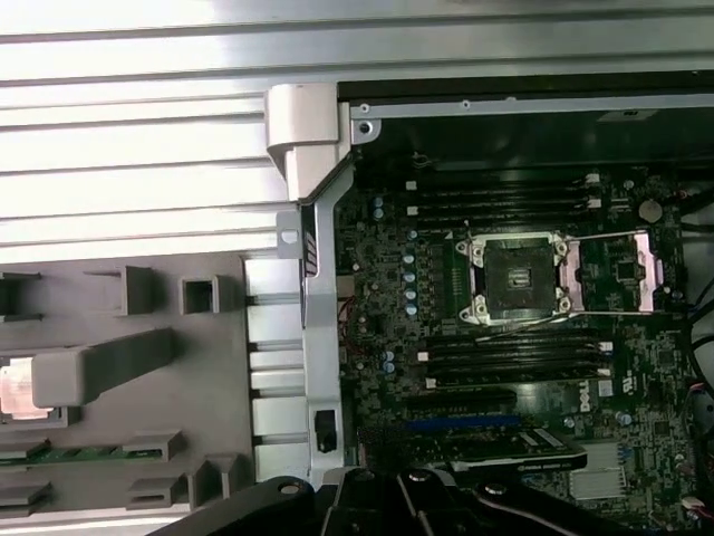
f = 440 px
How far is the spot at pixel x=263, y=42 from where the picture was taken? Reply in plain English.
From the lens, the spot at pixel x=263, y=42 is about 38.7 centimetres away.
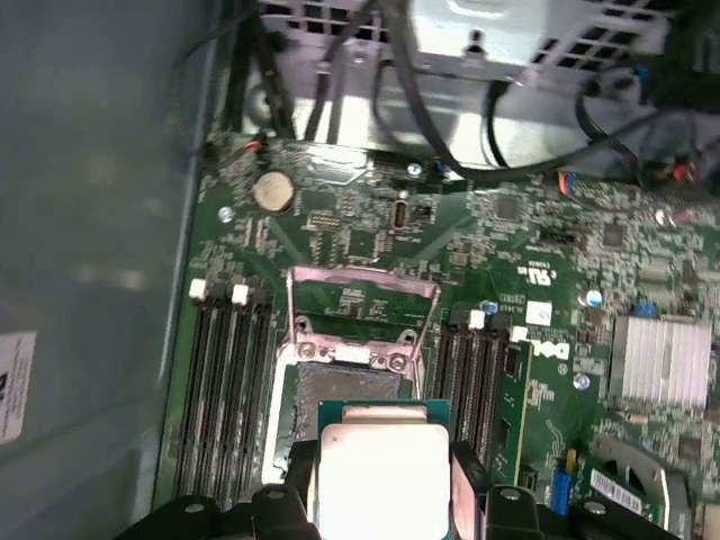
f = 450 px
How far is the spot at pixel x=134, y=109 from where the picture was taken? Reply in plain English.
From the lens, the spot at pixel x=134, y=109 is about 16.4 centimetres away.
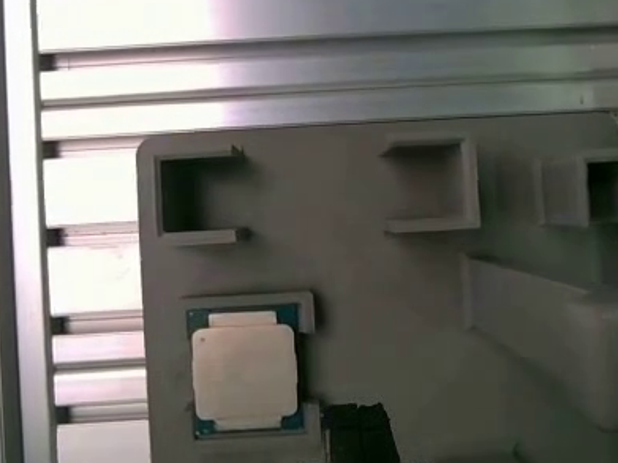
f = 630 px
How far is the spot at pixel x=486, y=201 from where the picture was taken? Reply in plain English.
From the lens, the spot at pixel x=486, y=201 is about 28.0 centimetres away.
